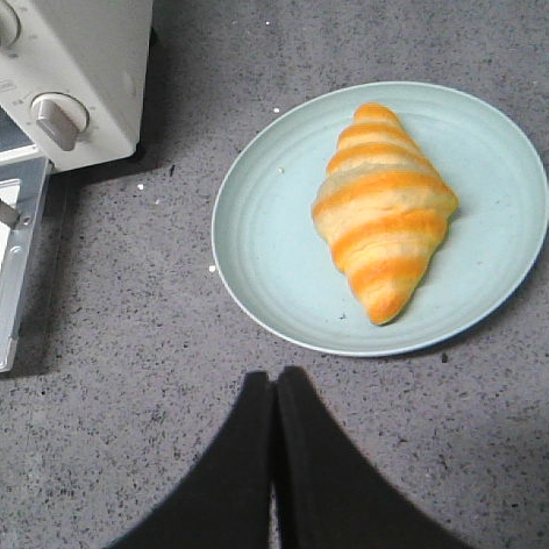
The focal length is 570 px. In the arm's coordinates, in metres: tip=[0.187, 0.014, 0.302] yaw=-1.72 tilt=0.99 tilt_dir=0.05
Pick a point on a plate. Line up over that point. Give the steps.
Plate: pixel (273, 263)
Spot straight below the gripper: (408, 543)
Offset right in the image ≈ -0.059 m
Offset up in the image ≈ 0.167 m
Image right, in the arm's axes = (cos(yaw), sin(yaw)) = (cos(-1.72), sin(-1.72)) = (-0.149, -0.989)
Image up, in the arm's axes = (-sin(yaw), cos(yaw)) = (0.989, -0.149)
Move = offset right × image right + offset up × image up = -0.059 × (-0.149, -0.989) + 0.167 × (0.989, -0.149) = (0.174, 0.033) m
New position = tip + move = (0.187, 0.014) + (0.174, 0.033) = (0.361, 0.047) m
Length of the move = √(0.174² + 0.033²) = 0.177 m
Lined up to begin with (within 0.02 m)? 0.177 ≥ 0.02, so no
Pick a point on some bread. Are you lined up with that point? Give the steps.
Bread: pixel (383, 206)
Spot straight below the gripper: (408, 543)
Offset right in the image ≈ 0.018 m, ignoring height (the point only appears left of the landing spot because of the viewpoint)
Offset up in the image ≈ 0.162 m
Image right, in the arm's axes = (cos(yaw), sin(yaw)) = (cos(-1.72), sin(-1.72)) = (-0.149, -0.989)
Image up, in the arm's axes = (-sin(yaw), cos(yaw)) = (0.989, -0.149)
Move = offset right × image right + offset up × image up = 0.018 × (-0.149, -0.989) + 0.162 × (0.989, -0.149) = (0.158, -0.042) m
New position = tip + move = (0.187, 0.014) + (0.158, -0.042) = (0.345, -0.028) m
Length of the move = √(0.158² + (-0.042)²) = 0.163 m
Lined up (within 0.02 m)? 0.163 ≥ 0.02, so no
